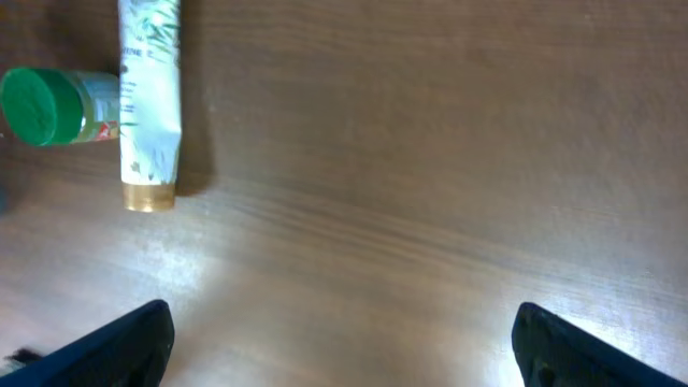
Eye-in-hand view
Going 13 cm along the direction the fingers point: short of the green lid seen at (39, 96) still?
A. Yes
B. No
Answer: A
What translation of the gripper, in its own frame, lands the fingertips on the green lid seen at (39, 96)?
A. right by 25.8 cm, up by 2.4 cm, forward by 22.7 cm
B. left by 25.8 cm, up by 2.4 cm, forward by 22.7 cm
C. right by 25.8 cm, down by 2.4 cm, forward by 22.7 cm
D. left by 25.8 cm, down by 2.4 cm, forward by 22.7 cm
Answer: B
